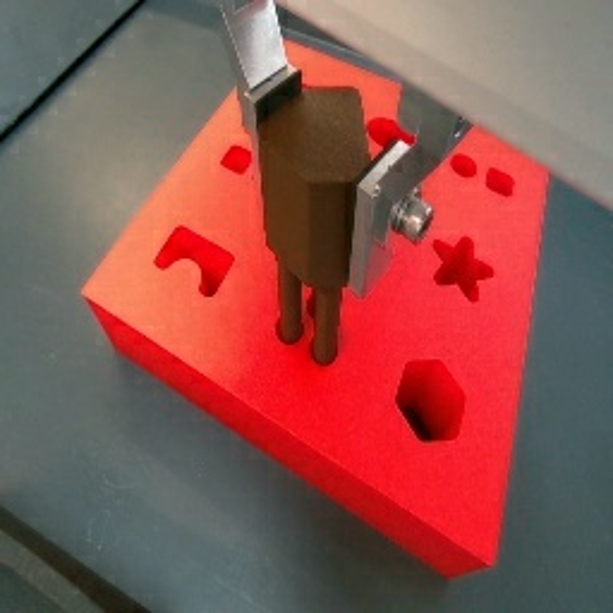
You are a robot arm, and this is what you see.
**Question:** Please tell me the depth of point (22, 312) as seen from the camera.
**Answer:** Approx. 10 in.

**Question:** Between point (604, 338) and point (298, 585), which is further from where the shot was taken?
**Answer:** Point (604, 338).

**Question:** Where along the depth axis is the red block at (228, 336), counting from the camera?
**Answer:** Approx. 8 in.

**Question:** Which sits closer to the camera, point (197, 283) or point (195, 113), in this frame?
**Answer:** Point (197, 283).

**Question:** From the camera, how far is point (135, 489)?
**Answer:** Approx. 8 in.

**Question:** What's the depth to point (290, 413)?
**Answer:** Approx. 7 in.

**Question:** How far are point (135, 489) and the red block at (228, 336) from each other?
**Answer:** Approx. 3 in.

